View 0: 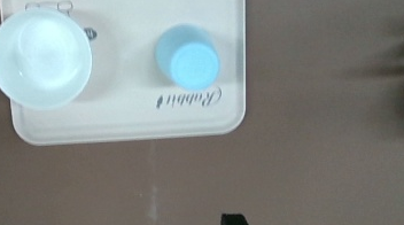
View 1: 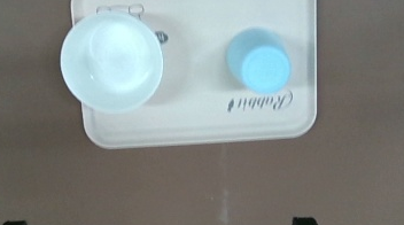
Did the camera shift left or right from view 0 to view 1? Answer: left
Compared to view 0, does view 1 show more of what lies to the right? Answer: no
